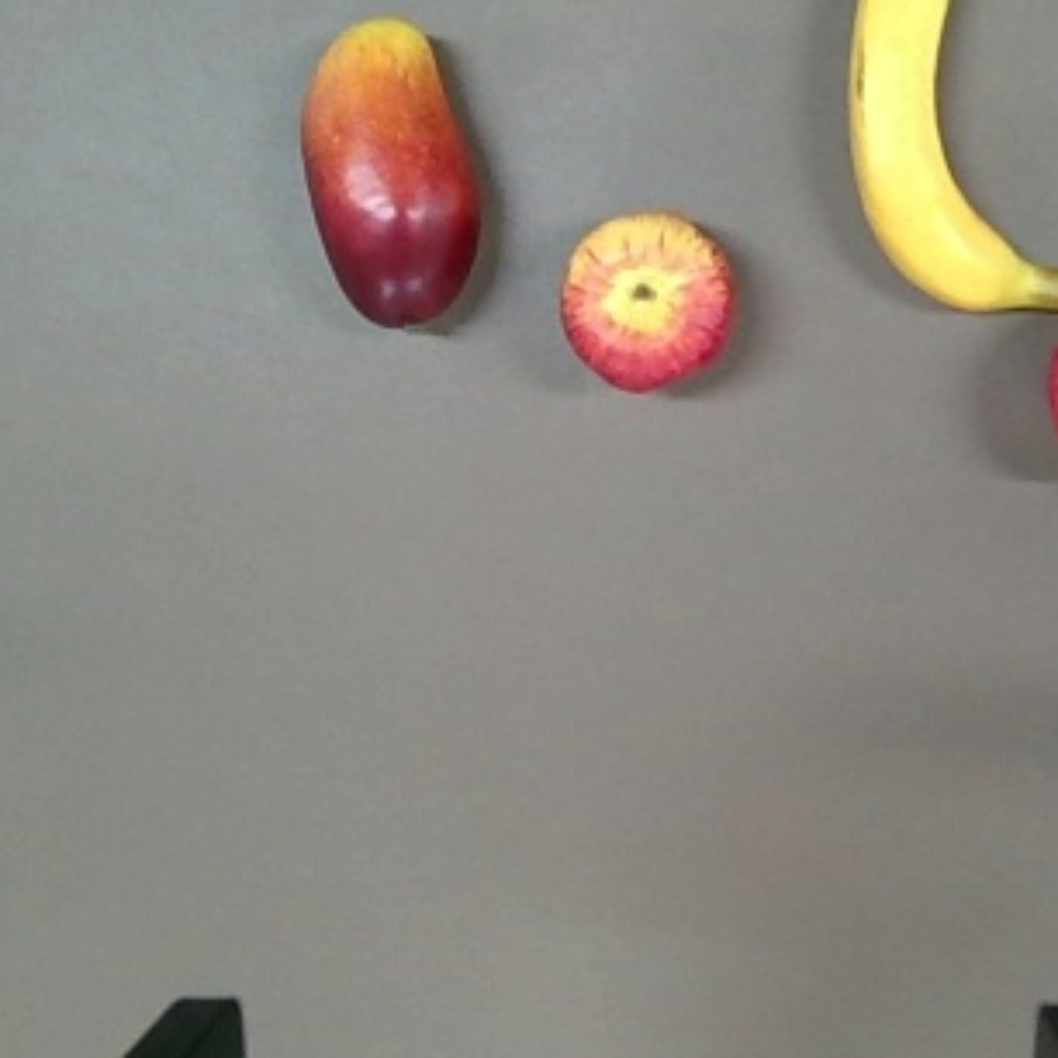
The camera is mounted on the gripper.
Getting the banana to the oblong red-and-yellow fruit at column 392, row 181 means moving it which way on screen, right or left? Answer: left
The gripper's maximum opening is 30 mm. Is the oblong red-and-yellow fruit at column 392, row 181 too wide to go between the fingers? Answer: yes
